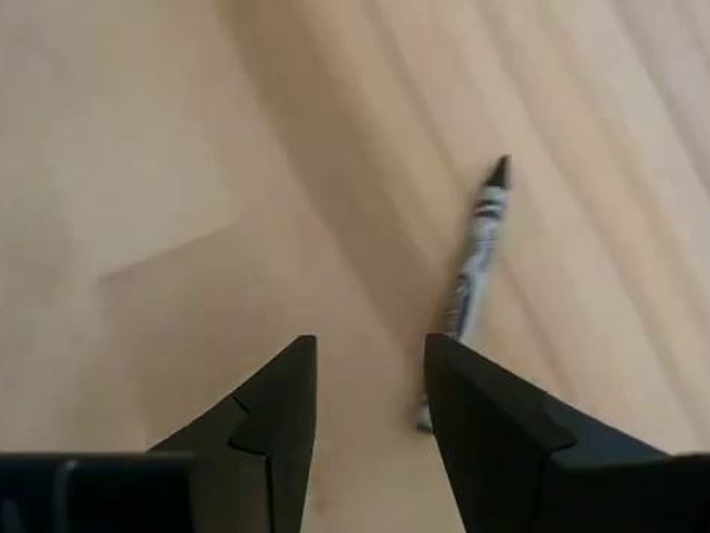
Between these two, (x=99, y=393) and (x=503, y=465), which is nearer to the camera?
(x=503, y=465)

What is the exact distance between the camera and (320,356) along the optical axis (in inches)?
5.54

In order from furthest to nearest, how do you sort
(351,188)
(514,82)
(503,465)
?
(514,82) > (351,188) > (503,465)

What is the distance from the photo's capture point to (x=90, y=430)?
123 millimetres

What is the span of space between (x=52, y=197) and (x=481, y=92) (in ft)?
0.461

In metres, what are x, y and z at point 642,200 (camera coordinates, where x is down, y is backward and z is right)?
(-0.024, -0.177, 0.103)

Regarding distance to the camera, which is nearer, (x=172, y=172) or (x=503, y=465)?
(x=503, y=465)

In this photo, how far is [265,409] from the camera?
68mm

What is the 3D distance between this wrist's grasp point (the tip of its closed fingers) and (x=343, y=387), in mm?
36

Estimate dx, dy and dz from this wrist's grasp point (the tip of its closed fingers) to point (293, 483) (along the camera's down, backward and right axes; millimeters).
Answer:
(15, 35, -15)

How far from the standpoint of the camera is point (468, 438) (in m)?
0.082

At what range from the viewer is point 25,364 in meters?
0.122

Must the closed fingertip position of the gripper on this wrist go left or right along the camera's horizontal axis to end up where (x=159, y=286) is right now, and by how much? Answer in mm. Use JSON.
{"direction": "left", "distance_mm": 61}

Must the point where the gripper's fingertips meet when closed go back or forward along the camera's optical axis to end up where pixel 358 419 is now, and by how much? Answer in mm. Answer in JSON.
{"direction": "forward", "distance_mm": 31}

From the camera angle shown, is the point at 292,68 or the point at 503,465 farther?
the point at 292,68

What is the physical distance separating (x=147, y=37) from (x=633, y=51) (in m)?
0.176

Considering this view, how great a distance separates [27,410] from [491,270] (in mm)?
140

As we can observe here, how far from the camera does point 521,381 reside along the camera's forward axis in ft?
0.268

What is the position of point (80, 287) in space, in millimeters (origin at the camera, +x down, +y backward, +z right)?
(6, -129, -76)

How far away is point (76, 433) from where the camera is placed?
4.81 inches

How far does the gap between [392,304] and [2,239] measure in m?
0.112

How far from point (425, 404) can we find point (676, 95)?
15.4 cm

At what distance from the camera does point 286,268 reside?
143 millimetres

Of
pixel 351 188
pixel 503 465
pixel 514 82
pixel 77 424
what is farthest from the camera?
pixel 514 82

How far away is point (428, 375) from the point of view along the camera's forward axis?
0.105 meters

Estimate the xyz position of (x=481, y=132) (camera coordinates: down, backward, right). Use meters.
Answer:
(-0.046, -0.166, 0.043)

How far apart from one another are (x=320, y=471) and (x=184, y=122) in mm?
110
